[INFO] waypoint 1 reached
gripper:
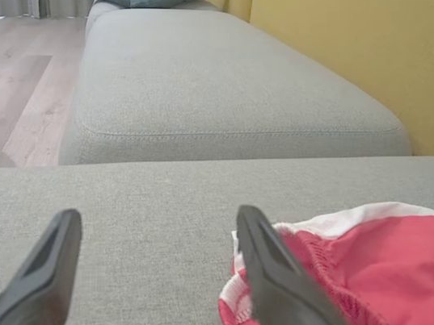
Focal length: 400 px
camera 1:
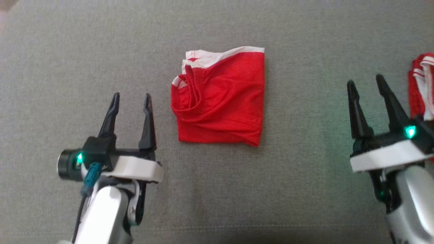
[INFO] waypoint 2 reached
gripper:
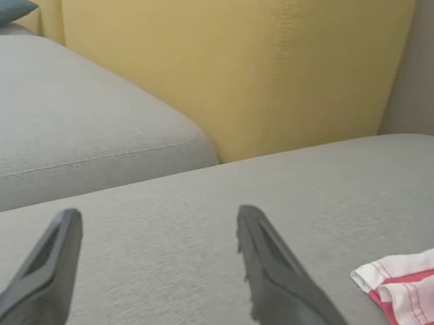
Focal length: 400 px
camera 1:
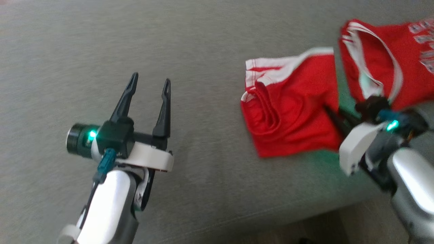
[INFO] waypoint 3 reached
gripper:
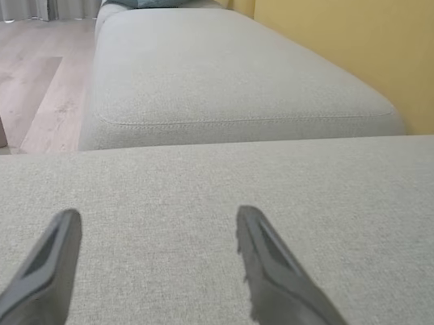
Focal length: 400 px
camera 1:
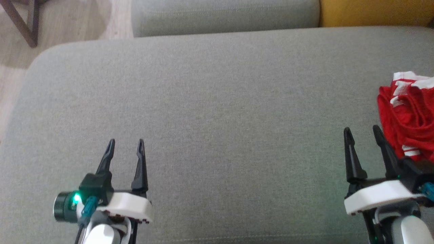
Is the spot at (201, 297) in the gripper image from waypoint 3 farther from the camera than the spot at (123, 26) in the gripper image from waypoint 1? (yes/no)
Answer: no
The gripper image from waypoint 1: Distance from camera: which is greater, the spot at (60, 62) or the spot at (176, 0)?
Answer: spot at (60, 62)
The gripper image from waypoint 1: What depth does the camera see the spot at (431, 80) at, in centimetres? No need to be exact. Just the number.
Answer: 70
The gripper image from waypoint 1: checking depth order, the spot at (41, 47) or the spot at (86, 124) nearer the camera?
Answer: spot at (86, 124)
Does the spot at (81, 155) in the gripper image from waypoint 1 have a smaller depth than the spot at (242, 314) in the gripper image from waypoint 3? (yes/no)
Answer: no
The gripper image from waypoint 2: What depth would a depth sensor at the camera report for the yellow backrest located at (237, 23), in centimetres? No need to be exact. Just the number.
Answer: 63
